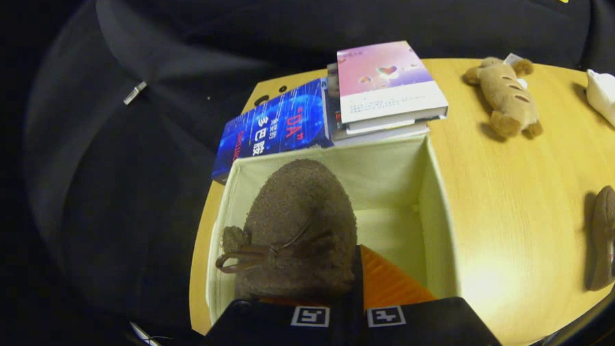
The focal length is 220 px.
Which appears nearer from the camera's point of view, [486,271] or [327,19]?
[486,271]

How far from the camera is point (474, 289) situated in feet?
0.661

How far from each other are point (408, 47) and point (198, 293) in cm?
74.5

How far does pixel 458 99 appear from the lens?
35.6 centimetres

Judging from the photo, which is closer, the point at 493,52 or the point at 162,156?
the point at 493,52

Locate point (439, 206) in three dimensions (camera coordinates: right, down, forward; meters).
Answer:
(0.101, 0.032, 0.152)

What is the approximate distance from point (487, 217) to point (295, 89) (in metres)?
0.443

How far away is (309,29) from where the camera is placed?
0.483 m

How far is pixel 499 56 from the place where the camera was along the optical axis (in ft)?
1.280

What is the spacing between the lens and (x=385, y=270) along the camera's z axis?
0.344 feet

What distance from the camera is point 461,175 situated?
0.289m

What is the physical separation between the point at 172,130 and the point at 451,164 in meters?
0.841

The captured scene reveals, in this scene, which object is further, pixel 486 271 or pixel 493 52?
pixel 493 52

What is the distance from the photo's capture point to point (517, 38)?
30.4cm

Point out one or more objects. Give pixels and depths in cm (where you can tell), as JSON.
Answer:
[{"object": "open fabric storage box", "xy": [437, 211]}, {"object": "wooden desk", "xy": [522, 232], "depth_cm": 20.0}]

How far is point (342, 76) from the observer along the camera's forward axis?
1.192 ft

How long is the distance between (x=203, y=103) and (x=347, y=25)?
593 mm

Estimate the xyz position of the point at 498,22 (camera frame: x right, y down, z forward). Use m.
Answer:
(0.491, -0.472, 0.291)
